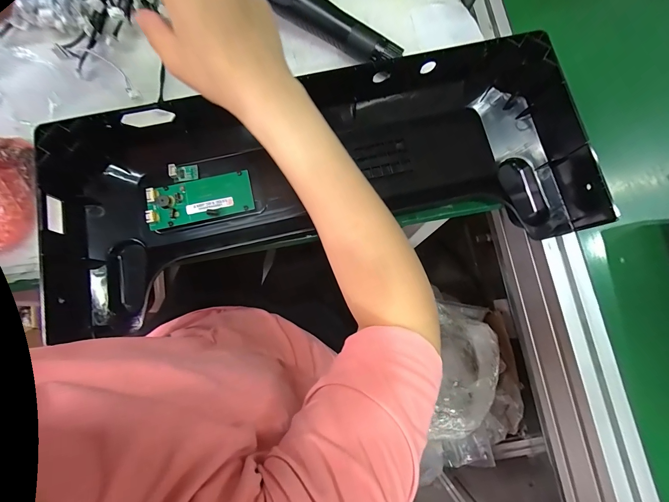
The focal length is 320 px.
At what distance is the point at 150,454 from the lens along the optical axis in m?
0.155

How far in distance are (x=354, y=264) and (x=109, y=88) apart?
0.365m

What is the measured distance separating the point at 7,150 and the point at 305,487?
44.5cm

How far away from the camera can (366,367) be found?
0.227 m

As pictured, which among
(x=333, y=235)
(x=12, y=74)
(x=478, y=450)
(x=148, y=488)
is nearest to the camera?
(x=148, y=488)

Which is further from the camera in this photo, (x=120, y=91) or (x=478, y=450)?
(x=478, y=450)

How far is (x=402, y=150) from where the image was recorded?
14.03 inches

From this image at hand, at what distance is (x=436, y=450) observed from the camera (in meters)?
0.781

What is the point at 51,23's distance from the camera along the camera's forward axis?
376 mm

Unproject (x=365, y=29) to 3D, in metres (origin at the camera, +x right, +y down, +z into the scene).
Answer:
(0.035, -0.246, 0.353)

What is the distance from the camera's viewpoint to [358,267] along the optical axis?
0.848 ft

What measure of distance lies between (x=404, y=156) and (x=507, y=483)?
3.871 ft

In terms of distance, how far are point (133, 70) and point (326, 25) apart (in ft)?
0.820

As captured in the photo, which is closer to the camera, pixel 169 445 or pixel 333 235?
pixel 169 445

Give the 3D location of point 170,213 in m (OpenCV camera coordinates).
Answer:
(-0.172, -0.039, 0.334)

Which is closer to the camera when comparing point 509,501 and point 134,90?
point 134,90

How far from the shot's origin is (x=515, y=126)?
0.354 m

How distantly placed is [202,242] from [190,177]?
71mm

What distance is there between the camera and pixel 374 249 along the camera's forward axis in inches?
9.85

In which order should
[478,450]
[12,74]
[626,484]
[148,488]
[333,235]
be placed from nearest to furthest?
1. [148,488]
2. [333,235]
3. [626,484]
4. [12,74]
5. [478,450]

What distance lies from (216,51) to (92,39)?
31.0cm

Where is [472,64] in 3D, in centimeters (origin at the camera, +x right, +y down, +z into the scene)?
(14.1, -19.2, 32.6)

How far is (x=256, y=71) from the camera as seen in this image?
0.749 feet
